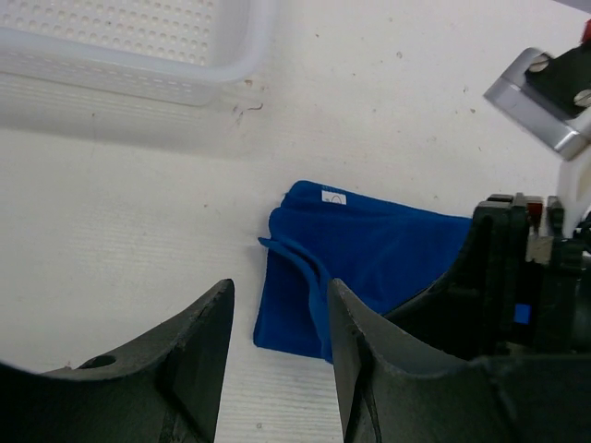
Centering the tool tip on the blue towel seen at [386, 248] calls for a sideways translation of 9.0 centimeters right.
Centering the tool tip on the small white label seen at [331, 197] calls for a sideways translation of 3.8 centimeters right.
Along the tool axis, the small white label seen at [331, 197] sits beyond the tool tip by 16.8 centimeters.
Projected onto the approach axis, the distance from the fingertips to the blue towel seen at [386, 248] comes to 13.1 centimeters.
